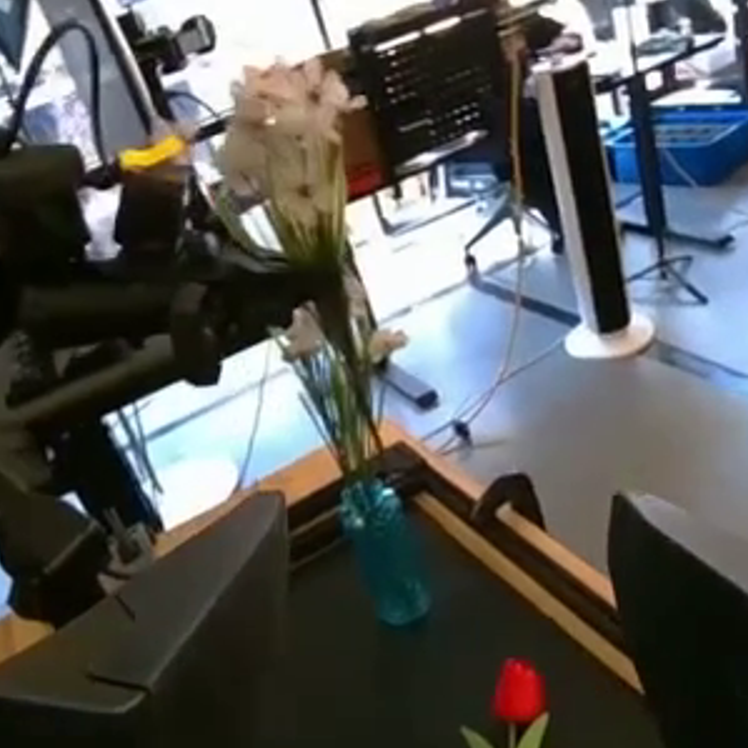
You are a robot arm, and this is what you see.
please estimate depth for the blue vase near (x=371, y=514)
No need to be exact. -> ~68 centimetres
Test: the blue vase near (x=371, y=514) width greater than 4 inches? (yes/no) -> no
